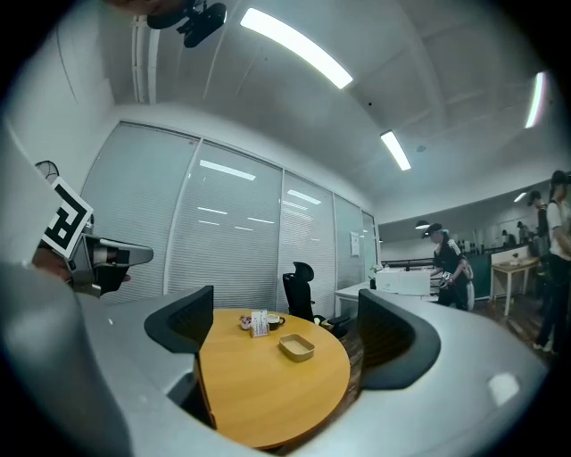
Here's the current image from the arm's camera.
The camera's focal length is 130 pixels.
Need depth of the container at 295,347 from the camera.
0.49 metres

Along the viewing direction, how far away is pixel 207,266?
1.07 metres

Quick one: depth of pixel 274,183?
1.62 metres

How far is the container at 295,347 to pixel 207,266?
0.95 metres

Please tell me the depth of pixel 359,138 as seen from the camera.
2.19 metres

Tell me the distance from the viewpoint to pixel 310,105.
1.72 metres

